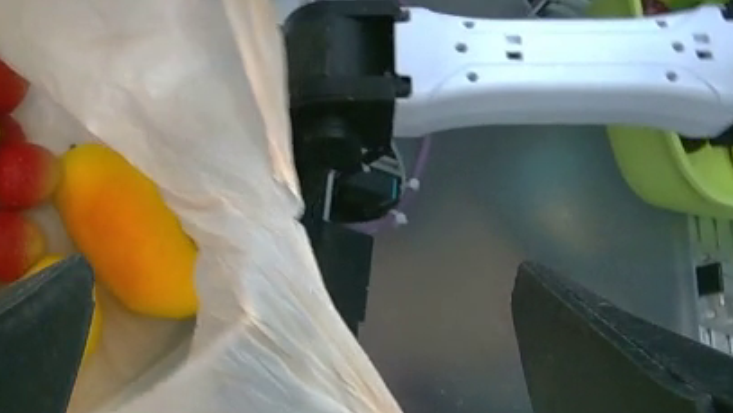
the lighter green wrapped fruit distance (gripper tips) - No lighter green wrapped fruit visible
gripper advance to level with the orange oval fruit - 14.7 cm
